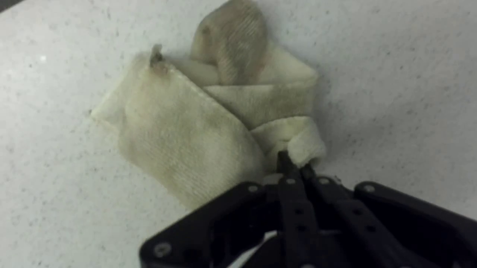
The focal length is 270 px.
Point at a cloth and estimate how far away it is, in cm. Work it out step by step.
Pixel: (204, 112)
Endpoints: (133, 163), (304, 63)
Size in pixels = sqrt((304 - 133)**2 + (163 - 63)**2) = 198 px
Actual size ~ 13.9 cm
Distance = focal length * actual size / size in pixels = 270 * 13.9 / 198 = 19.0 cm
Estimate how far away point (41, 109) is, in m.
0.193
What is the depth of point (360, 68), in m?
0.223
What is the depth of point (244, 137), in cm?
17.1
